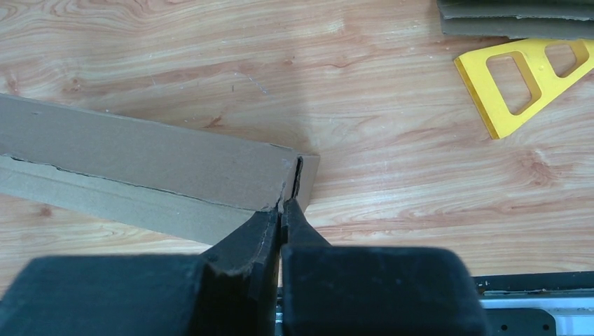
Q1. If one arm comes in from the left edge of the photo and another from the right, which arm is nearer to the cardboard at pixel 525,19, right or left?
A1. Right

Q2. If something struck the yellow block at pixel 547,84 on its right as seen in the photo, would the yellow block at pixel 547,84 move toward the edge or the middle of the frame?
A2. The middle

